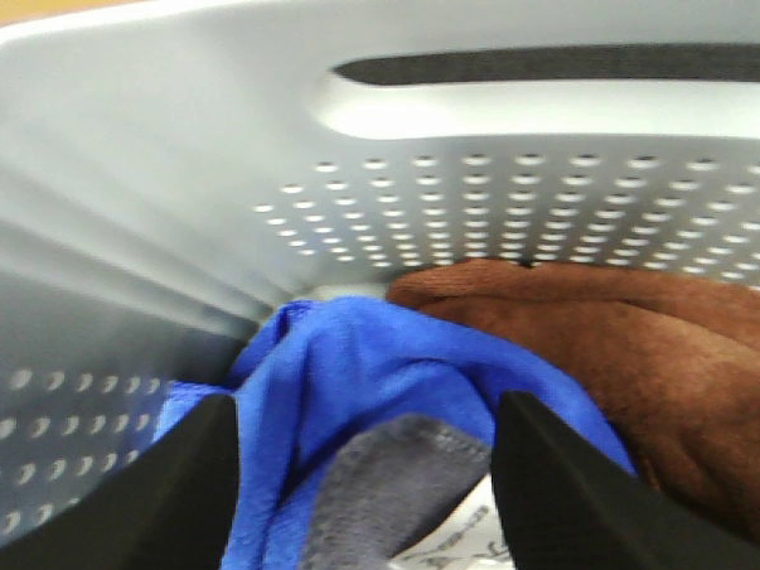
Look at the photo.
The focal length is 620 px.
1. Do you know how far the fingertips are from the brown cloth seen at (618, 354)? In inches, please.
3.6
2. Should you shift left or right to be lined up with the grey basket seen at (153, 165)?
left
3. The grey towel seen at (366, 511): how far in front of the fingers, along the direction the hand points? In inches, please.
0.4
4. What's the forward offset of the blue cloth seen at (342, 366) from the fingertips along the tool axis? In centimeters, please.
3.7
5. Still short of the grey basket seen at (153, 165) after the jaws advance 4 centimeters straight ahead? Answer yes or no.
no
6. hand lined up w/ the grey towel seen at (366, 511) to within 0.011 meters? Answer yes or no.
no
